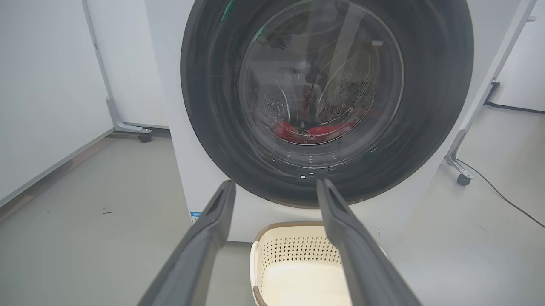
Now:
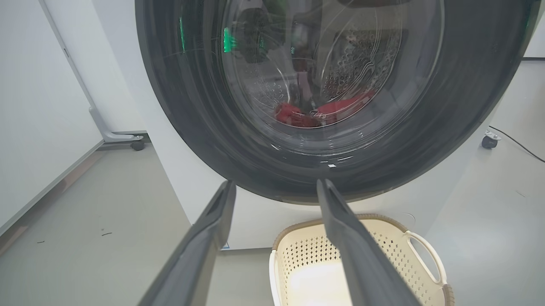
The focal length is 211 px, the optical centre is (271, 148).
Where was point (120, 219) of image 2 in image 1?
[122, 201]
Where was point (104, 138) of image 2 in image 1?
[115, 127]
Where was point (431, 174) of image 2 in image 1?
[393, 196]
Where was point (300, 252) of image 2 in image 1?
[279, 249]
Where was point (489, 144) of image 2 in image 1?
[463, 181]
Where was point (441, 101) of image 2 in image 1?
[399, 138]
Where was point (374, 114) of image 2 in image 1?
[350, 140]
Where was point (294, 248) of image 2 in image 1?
[274, 244]
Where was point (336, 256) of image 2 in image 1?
[309, 258]
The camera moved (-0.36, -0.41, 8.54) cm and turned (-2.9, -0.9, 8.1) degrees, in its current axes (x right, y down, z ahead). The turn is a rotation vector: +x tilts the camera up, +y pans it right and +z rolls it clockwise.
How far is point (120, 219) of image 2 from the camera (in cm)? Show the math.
In image 1: (122, 201)
Lens distortion: small
Without the rotation = (122, 201) rotated by (2.9, 0.9, -8.1) degrees = (137, 209)
Parallax in x = 137 − 120 = 17 px
Pixels from centre = 137 − 271 = -134 px
Depth = (focal length × move right − pixels from centre × move ahead) / parallax = (211 × (-0.36) − (-134) × 8.54) / 17 = (-75.96 − (-1144.36)) / 17 = 1068.4 / 17 = 62.8 cm
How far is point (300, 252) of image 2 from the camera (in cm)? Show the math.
In image 1: (279, 249)
Lens distortion: small
Without the rotation = (279, 249) rotated by (2.9, 0.9, -8.1) degrees = (295, 234)
Parallax in y = 234 − 252 = -18 px
Pixels from centre = 234 − 148 = 86 px
Depth = (focal length × move down − pixels from centre × move ahead) / parallax = (211 × (-0.41) − 86 × 8.54) / (-18) = (-86.51 − 734.44) / (-18) = -820.95 / (-18) = 45.6 cm
